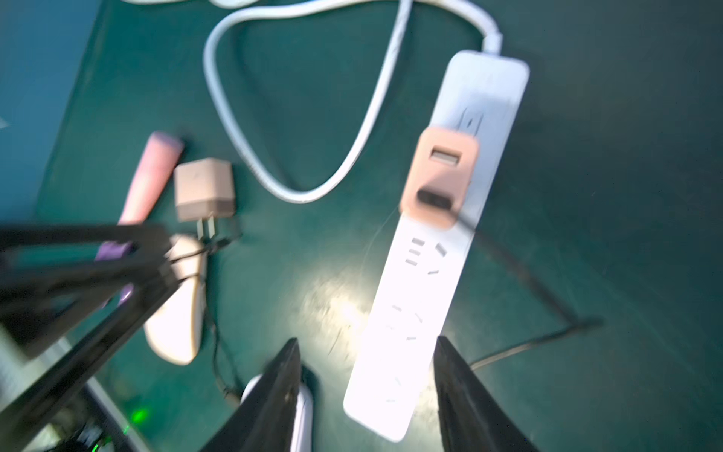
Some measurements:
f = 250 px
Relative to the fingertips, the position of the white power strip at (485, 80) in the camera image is higher.
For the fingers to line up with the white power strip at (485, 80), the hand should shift 0.066 metres to the right.
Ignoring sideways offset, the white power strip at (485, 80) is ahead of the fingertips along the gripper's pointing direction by 0.100 metres.
